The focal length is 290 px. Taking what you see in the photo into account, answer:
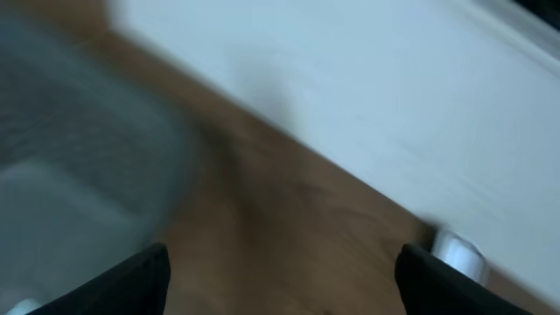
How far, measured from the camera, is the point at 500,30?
337 millimetres

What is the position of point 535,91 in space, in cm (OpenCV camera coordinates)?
(32.1, -8.5, 35.8)

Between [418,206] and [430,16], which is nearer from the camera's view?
[430,16]

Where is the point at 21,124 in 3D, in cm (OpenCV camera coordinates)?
(-41.3, -5.3, 44.4)

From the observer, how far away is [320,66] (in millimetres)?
464

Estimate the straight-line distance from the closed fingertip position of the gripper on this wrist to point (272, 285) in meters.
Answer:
0.397

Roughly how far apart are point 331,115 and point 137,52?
0.425 metres

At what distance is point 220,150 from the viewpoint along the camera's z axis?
0.543 m

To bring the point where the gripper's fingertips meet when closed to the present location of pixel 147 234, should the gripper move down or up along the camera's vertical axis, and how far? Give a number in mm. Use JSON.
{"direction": "down", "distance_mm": 81}

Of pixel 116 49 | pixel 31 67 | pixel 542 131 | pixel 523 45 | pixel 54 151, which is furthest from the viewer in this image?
pixel 116 49

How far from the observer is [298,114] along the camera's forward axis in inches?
21.93

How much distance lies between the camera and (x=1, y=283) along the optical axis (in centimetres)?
32.6

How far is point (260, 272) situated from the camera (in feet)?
1.499

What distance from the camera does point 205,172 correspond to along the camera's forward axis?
0.511 metres

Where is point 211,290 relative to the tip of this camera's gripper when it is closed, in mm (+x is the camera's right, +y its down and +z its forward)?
(-106, 164, 327)

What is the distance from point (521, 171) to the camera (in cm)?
44.0

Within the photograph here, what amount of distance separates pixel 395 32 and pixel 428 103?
12.0 centimetres

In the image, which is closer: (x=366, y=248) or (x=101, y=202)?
(x=101, y=202)

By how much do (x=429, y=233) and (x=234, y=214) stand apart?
1.380 feet

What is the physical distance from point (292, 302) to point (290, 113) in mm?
339

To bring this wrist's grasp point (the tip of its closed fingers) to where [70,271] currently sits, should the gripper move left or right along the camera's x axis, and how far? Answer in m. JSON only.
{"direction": "left", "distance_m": 0.263}

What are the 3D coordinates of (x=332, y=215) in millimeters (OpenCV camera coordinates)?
(96, 112, 553)

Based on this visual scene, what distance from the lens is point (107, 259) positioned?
0.368 m

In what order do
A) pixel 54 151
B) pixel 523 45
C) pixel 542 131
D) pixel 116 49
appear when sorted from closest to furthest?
1. pixel 523 45
2. pixel 542 131
3. pixel 54 151
4. pixel 116 49

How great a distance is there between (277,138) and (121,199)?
30.9cm

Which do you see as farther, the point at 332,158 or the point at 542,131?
the point at 332,158

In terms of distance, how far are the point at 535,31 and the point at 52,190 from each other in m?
0.651
